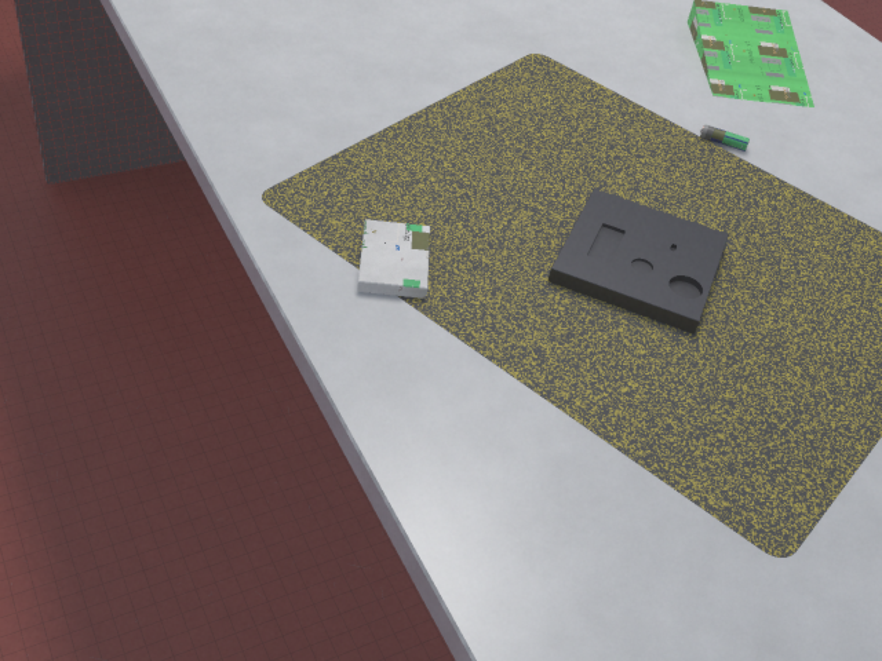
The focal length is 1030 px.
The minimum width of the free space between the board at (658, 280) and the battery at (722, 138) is 17.0 cm.
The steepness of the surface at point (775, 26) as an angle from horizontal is 10°.
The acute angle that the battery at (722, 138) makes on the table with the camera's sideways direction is 23°.
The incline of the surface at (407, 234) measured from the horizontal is 0°.
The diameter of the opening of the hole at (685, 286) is 3.0 cm.
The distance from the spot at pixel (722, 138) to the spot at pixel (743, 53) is 19.4 cm.
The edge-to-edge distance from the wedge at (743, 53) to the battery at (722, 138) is 8.5 cm.
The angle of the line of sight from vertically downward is 46°.
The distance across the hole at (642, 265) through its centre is 2.0 cm.
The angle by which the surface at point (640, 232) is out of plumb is 90°.
